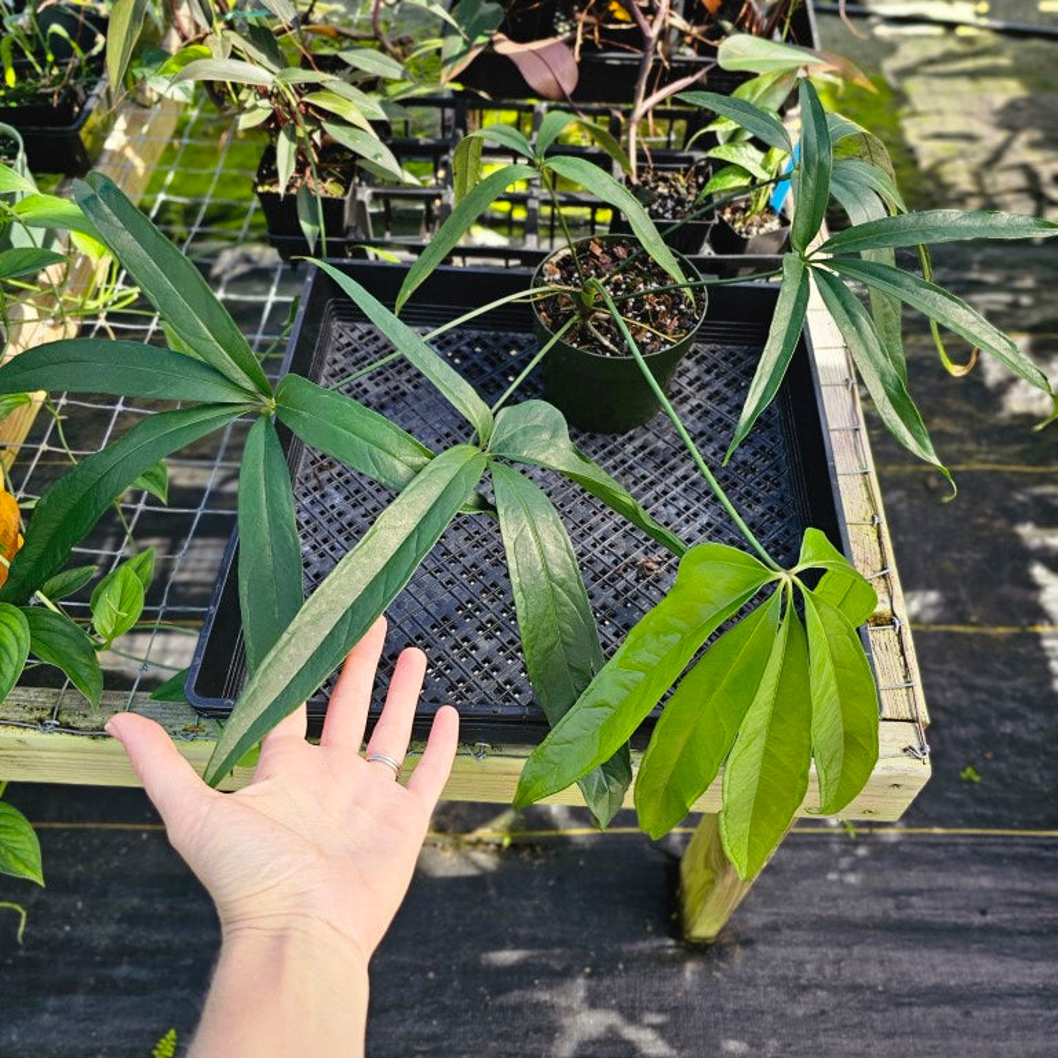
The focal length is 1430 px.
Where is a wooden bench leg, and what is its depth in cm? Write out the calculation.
Position in the image: (708, 883)
Edge pixels: (707, 942), (710, 814)
Span in the image = sqrt((710 - 707)^2 + (942 - 814)^2) = 128 px
Physical span ≈ 10.5 cm
Depth = focal length * physical span / span in the image = 1430 * 10.5 / 128 = 117.3 cm
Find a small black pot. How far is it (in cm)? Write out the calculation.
Position in the image: (606, 376)
Edge pixels: (544, 387), (693, 343)
Span in the image = sqrt((693 - 544)^2 + (387 - 343)^2) = 155 px
Physical span ≈ 11.2 cm
Depth = focal length * physical span / span in the image = 1430 * 11.2 / 155 = 103.3 cm
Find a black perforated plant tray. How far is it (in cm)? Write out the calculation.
Position in the image: (474, 543)
Edge pixels: (221, 571), (816, 416)
Span in the image = sqrt((816 - 221)^2 + (571 - 416)^2) = 615 px
Physical span ≈ 44.9 cm
Depth = focal length * physical span / span in the image = 1430 * 44.9 / 615 = 104.4 cm
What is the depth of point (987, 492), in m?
1.494
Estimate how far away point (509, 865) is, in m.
1.289
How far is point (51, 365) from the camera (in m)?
0.872
